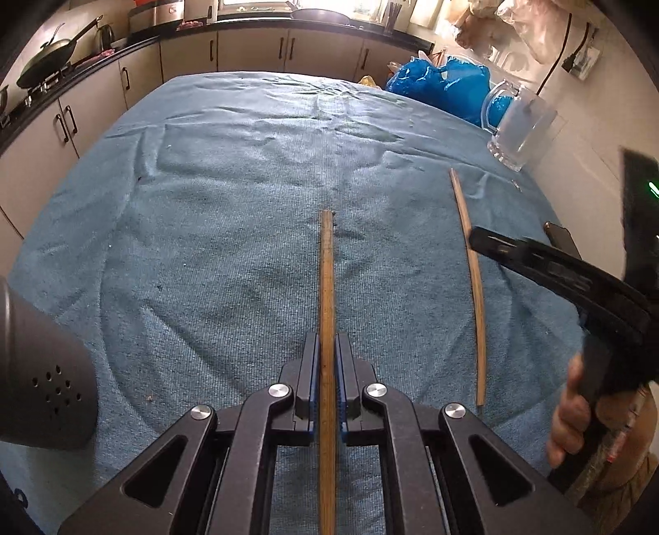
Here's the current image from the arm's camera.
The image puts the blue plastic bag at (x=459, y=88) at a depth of 44cm.
